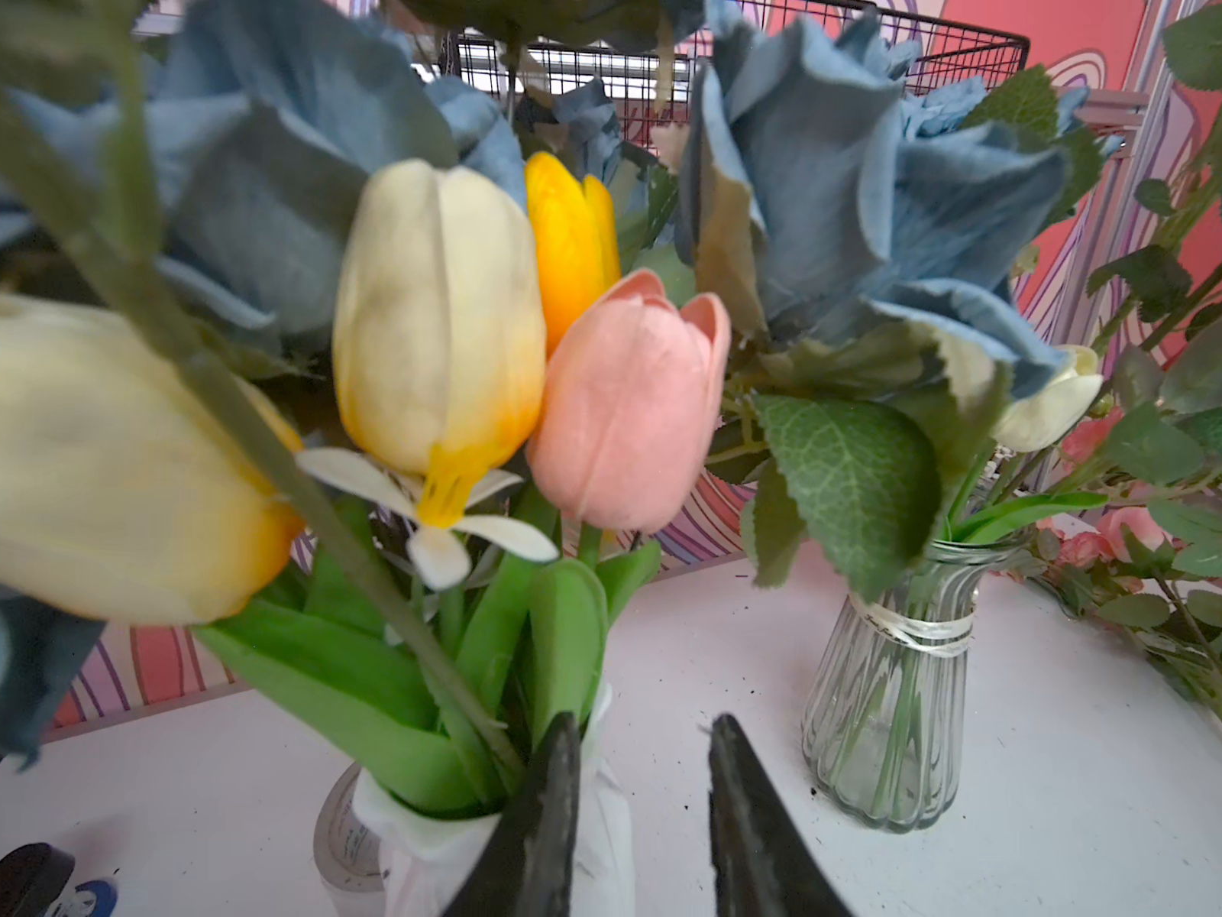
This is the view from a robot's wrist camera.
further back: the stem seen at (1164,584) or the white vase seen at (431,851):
The stem
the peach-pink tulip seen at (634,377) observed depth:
8.3 cm
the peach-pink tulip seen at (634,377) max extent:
4.3 cm
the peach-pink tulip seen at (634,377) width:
3.0 cm
